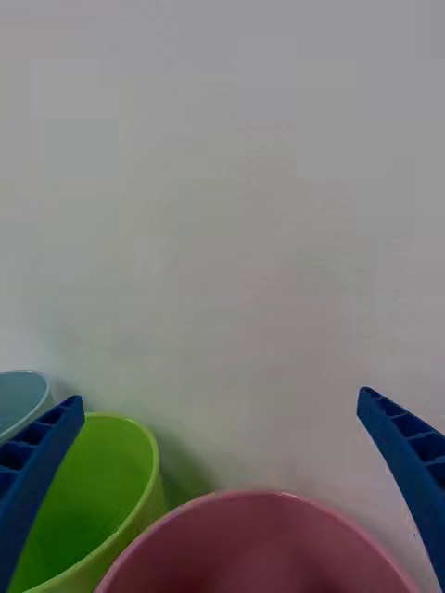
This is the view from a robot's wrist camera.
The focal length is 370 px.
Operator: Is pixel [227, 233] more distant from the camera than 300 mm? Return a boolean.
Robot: False
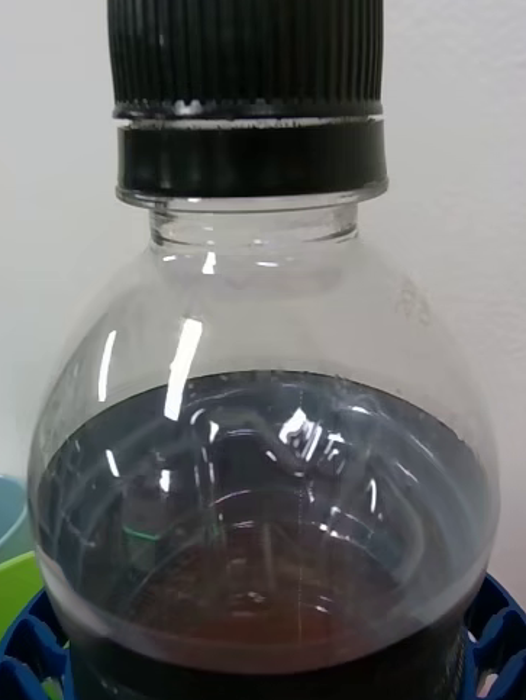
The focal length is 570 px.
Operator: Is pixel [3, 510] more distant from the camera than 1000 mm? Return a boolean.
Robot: False
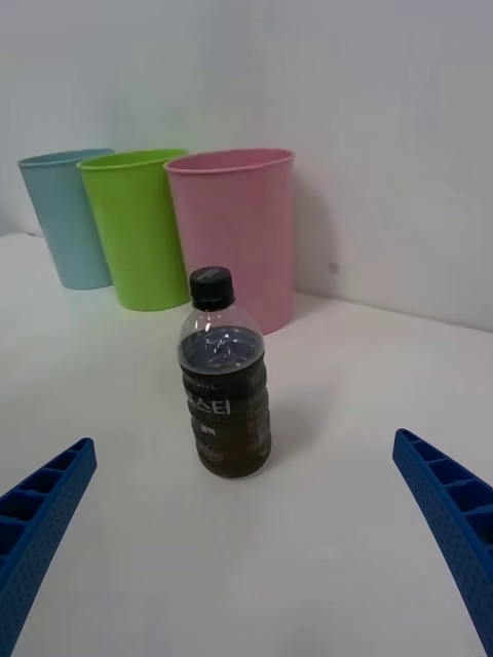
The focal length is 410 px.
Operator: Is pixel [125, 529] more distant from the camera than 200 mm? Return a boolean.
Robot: True
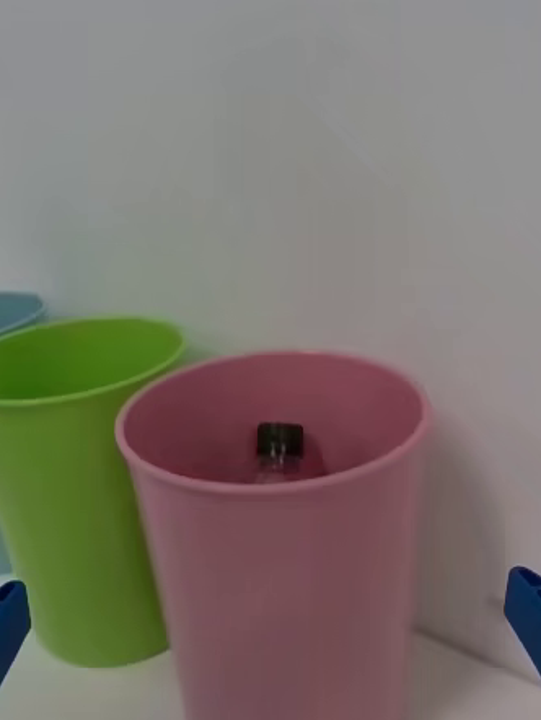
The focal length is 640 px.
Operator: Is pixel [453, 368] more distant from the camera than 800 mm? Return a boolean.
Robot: False
